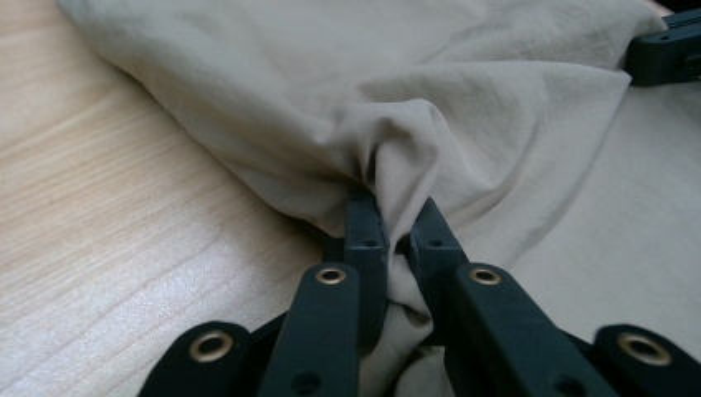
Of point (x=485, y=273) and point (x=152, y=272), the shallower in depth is point (x=485, y=273).
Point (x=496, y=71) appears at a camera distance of 0.12 m.
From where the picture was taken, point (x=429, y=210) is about 0.09 m away.
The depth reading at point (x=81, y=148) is 0.14 m.
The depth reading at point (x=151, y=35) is 0.13 m.
